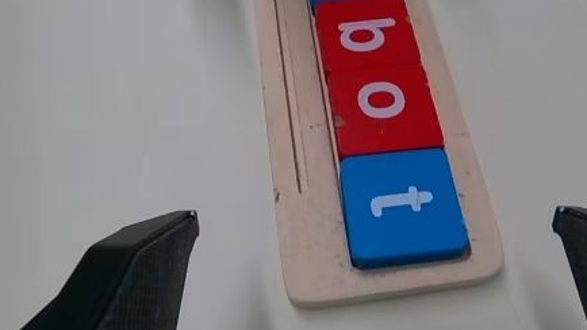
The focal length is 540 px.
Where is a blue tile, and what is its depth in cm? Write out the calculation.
Position in the image: (402, 207)
Endpoints: (346, 215), (457, 201)
Apparent size = √((457 − 346)² + (215 − 201)²) = 112 px
Real size ≈ 3.2 cm
Distance from the camera = focal length × real size ÷ apparent size = 540 × 3.2 ÷ 112 = 15.4 cm
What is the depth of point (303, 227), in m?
0.155
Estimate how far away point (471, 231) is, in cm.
15.4
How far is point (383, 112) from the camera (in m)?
0.164
